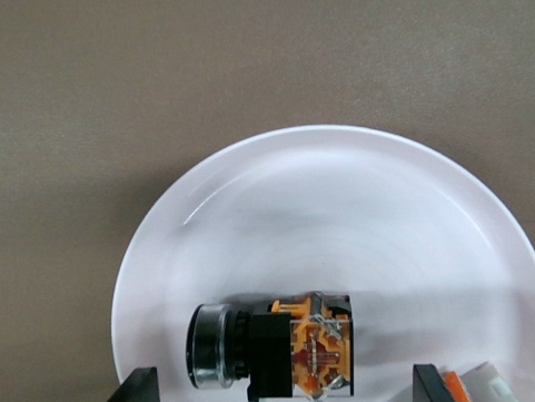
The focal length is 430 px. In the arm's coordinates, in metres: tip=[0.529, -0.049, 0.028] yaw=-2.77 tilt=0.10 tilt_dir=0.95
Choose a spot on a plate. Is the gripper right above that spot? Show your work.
Plate: at (357, 212)
Going straight down, the gripper lands at: (288, 360)
Error right in the image ~ 0.028 m
Error up in the image ~ 0.057 m
Image right, in the arm's axes = (cos(yaw), sin(yaw)) = (cos(-2.77), sin(-2.77)) = (-0.932, -0.363)
Image up, in the arm's axes = (-sin(yaw), cos(yaw)) = (0.363, -0.932)
Move = error right * image right + error up * image up = 0.028 * (-0.932, -0.363) + 0.057 * (0.363, -0.932) = (-0.005, -0.063) m
New position = tip + move = (0.529, -0.049) + (-0.005, -0.063) = (0.524, -0.112) m
Length of the move = sqrt((-0.005)**2 + (-0.063)**2) = 0.063 m
Lined up (within 0.02 m)? 0.063 >= 0.02, so no
